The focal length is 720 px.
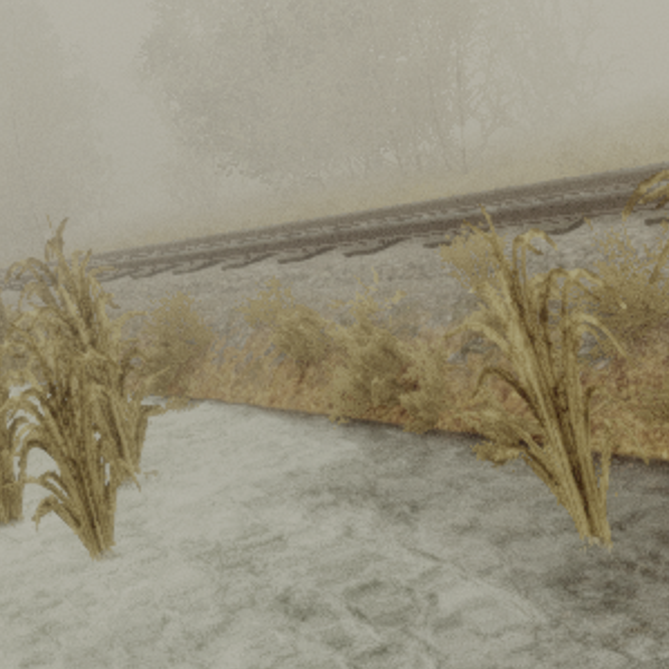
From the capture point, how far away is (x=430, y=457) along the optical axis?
181 inches

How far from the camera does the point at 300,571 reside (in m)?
3.84

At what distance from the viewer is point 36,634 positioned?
3835 mm

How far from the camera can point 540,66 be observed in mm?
29588

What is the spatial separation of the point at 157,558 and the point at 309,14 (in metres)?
19.4

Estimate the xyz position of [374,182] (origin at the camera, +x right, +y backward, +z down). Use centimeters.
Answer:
(120, -2222, -484)

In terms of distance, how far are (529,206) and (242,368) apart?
300cm

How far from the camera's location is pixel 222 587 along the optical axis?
3858 millimetres

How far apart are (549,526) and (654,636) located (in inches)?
29.9

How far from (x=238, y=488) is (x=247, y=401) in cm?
134

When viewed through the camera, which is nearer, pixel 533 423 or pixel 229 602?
pixel 229 602

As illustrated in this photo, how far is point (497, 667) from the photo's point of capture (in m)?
2.99

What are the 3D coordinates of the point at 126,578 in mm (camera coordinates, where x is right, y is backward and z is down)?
(-1175, -4168, 1309)

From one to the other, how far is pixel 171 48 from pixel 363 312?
83.9 ft

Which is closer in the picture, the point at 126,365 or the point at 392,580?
the point at 392,580

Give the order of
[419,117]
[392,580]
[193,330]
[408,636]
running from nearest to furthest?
[408,636] → [392,580] → [193,330] → [419,117]

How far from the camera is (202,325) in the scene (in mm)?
6804

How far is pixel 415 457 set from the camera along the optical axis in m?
4.65

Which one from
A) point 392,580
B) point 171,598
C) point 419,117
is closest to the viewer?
point 392,580

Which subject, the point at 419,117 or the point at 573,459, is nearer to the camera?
the point at 573,459

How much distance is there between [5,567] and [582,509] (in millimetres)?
3384

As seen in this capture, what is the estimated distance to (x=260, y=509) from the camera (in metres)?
4.50
